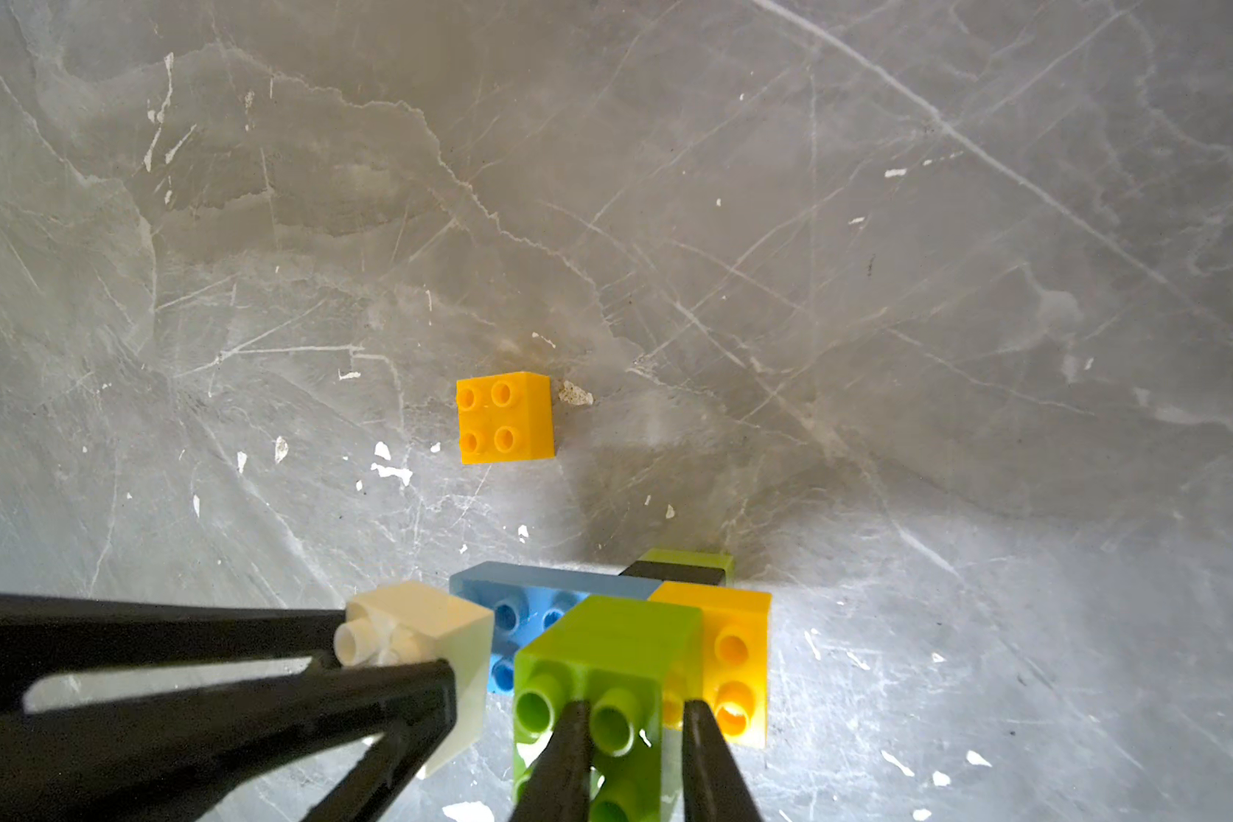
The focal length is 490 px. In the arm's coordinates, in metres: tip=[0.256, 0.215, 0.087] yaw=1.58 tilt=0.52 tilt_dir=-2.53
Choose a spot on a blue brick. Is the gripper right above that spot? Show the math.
Blue brick: at (531, 594)
Going straight down, the gripper lands at: (634, 725)
Gap right in the picture ≈ -0.039 m
Gap up in the picture ≈ 0.009 m
Picture right, in the arm's axes = (cos(yaw), sin(yaw)) = (cos(1.58), sin(1.58)) = (-0.009, 1.000)
Picture up, in the arm's axes = (-sin(yaw), cos(yaw)) = (-1.000, -0.009)
Move = gap right × picture right + gap up × picture up = -0.039 × (-0.009, 1.000) + 0.009 × (-1.000, -0.009) = (-0.009, -0.039) m
Target = tip + move = (0.256, 0.215) + (-0.009, -0.039) = (0.247, 0.176) m
Distance to move = √((-0.009)² + (-0.039)²) = 0.040 m
Lined up (within 0.02 m)? 0.040 ≥ 0.02, so no
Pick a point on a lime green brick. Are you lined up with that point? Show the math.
Lime green brick: at (620, 655)
Going straight down, the gripper lands at: (634, 725)
Gap right in the picture ≈ -0.002 m
Gap up in the picture ≈ 0.014 m
Picture right, in the arm's axes = (cos(yaw), sin(yaw)) = (cos(1.58), sin(1.58)) = (-0.009, 1.000)
Picture up, in the arm's axes = (-sin(yaw), cos(yaw)) = (-1.000, -0.009)
Move = gap right × picture right + gap up × picture up = -0.002 × (-0.009, 1.000) + 0.014 × (-1.000, -0.009) = (-0.014, -0.002) m
Target = tip + move = (0.256, 0.215) + (-0.014, -0.002) = (0.242, 0.213) m
Distance to move = √((-0.014)² + (-0.002)²) = 0.014 m
Lined up (within 0.02 m)? 0.014 < 0.02, so yes
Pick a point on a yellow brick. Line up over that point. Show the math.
Yellow brick: at (506, 403)
Going straight down, the gripper lands at: (634, 725)
Gap right in the picture ≈ -0.067 m
Gap up in the picture ≈ 0.060 m
Picture right, in the arm's axes = (cos(yaw), sin(yaw)) = (cos(1.58), sin(1.58)) = (-0.009, 1.000)
Picture up, in the arm's axes = (-sin(yaw), cos(yaw)) = (-1.000, -0.009)
Move = gap right × picture right + gap up × picture up = -0.067 × (-0.009, 1.000) + 0.060 × (-1.000, -0.009) = (-0.059, -0.068) m
Target = tip + move = (0.256, 0.215) + (-0.059, -0.068) = (0.197, 0.147) m
Distance to move = √((-0.059)² + (-0.068)²) = 0.090 m
Lined up already (within 0.02 m)? 0.090 ≥ 0.02, so no
